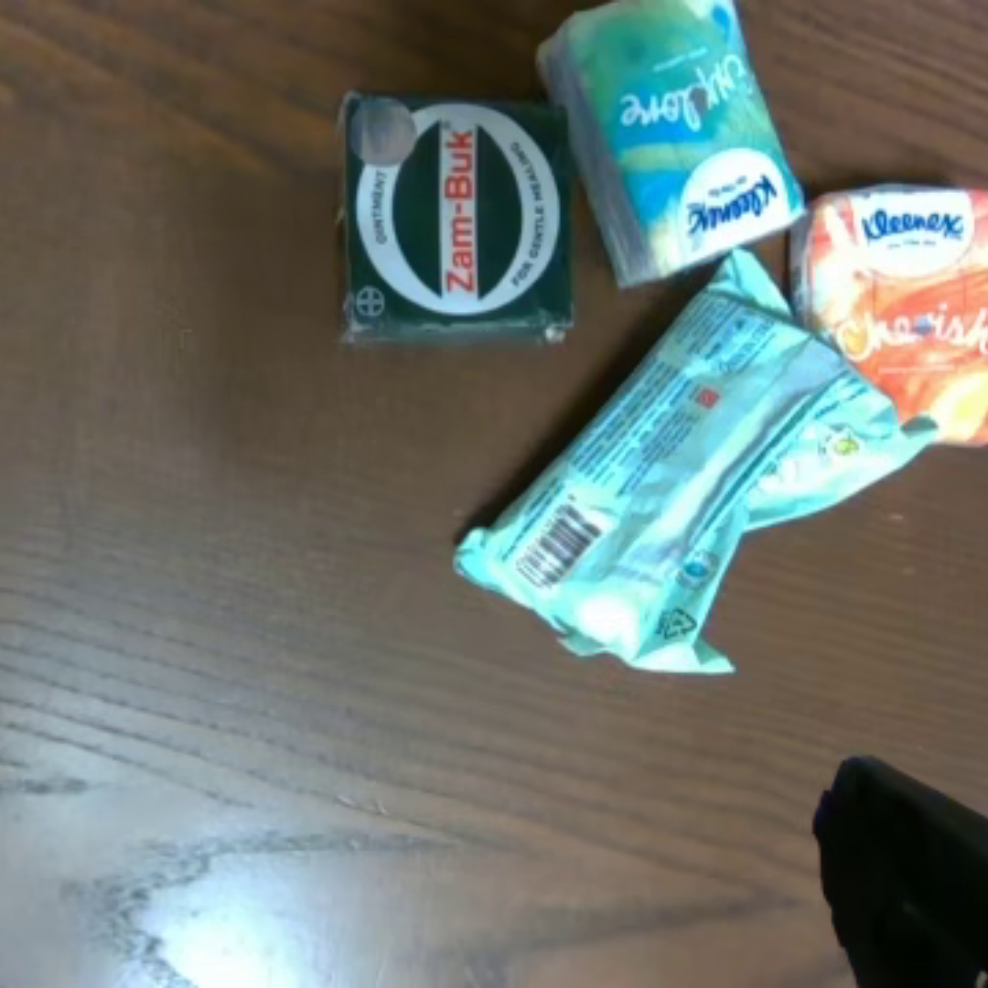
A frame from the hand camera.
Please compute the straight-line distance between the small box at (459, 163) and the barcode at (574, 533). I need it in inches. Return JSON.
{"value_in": 4.1}
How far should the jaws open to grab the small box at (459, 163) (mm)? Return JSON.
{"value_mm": 62}
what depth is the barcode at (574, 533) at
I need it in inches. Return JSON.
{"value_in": 9.6}
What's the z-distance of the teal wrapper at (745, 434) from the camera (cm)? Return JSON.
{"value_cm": 24.1}
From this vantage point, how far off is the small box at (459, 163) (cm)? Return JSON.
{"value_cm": 23.8}
